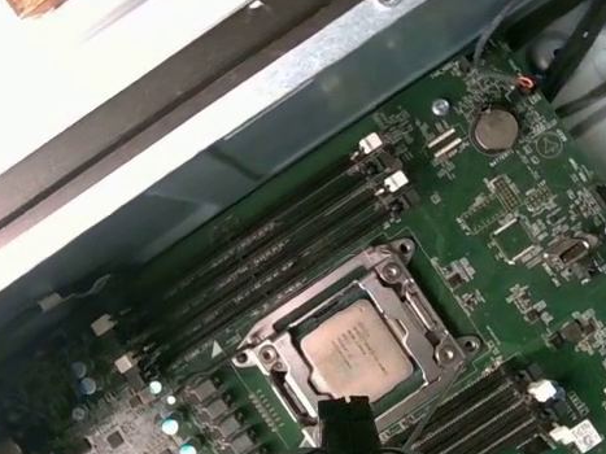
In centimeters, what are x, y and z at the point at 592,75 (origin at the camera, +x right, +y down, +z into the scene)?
(14.8, -7.7, 25.7)

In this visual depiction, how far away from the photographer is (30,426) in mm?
246

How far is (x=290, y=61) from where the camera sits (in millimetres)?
97

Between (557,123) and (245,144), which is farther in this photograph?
(557,123)

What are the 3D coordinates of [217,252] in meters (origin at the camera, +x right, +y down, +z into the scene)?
(-0.041, 0.012, 0.246)

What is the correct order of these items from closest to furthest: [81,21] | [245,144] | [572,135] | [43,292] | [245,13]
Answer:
[245,13] → [245,144] → [43,292] → [572,135] → [81,21]

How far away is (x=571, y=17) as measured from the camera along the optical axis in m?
0.255

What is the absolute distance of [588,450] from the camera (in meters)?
0.241

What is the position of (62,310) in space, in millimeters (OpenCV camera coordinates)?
(-105, 37, 227)

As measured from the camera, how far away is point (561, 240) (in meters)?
0.241

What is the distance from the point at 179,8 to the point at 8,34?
9.4 centimetres

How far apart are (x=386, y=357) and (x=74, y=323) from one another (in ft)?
0.496

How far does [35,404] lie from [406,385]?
0.181m

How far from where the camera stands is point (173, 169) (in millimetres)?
99

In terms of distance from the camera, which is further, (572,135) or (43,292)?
(572,135)

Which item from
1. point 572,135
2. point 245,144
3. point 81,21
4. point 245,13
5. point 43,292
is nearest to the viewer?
point 245,13

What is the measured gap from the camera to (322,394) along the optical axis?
0.240m

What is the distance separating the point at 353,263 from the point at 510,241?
0.076 meters

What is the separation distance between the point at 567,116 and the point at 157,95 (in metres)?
0.228

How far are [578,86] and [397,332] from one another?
0.155 meters

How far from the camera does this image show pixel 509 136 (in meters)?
0.237

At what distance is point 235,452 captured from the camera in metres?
0.245

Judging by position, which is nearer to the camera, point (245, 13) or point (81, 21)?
point (245, 13)
